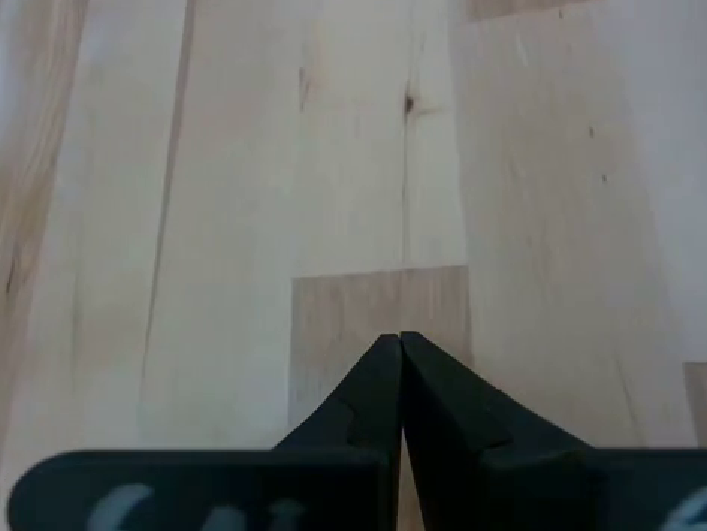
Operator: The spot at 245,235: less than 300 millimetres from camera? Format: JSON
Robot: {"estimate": true}
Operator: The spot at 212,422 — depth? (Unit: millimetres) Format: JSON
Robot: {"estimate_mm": 124}
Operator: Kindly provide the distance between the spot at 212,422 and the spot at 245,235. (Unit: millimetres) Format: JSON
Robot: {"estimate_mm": 51}
